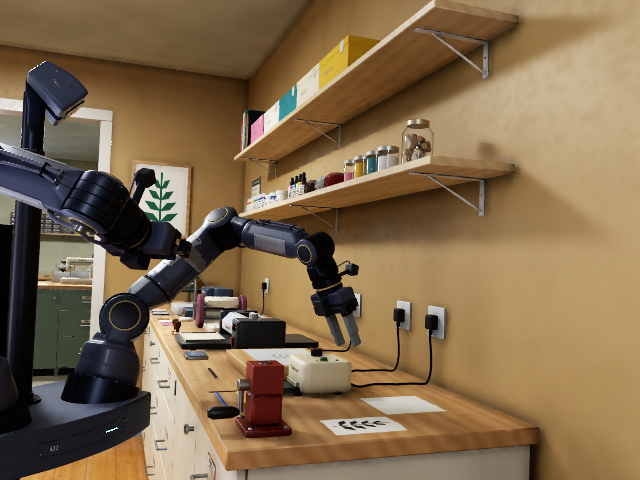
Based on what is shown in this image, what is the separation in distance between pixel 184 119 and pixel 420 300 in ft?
9.007

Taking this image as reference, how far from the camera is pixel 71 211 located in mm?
766

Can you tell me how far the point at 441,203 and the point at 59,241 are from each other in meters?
7.370

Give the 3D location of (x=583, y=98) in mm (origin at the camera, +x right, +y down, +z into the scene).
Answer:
(511, -275, 1128)

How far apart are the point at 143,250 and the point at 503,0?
40.99 inches

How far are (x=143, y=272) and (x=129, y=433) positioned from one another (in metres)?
2.696

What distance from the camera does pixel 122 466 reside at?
3.238 meters

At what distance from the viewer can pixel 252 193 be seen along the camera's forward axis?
12.440 ft

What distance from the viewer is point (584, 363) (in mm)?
1094

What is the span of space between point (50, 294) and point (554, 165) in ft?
17.345

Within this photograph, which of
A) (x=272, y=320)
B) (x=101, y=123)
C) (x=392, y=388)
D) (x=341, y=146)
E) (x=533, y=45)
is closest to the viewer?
(x=533, y=45)

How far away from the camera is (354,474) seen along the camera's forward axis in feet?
3.498

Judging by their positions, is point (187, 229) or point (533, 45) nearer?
point (533, 45)

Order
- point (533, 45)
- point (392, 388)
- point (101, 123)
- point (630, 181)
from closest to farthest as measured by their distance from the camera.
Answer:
1. point (630, 181)
2. point (533, 45)
3. point (392, 388)
4. point (101, 123)

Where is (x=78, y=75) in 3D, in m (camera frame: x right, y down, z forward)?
(-1.547, -1.054, 3.723)

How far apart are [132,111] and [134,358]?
9.424ft

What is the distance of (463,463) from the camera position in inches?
45.04

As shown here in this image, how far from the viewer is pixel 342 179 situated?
1977 mm

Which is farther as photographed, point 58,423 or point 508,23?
point 508,23

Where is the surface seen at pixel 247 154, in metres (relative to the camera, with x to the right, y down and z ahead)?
(-0.389, -0.458, 3.115)

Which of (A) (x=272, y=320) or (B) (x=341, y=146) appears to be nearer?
(A) (x=272, y=320)

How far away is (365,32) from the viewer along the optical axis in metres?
2.163

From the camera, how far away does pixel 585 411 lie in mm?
1086
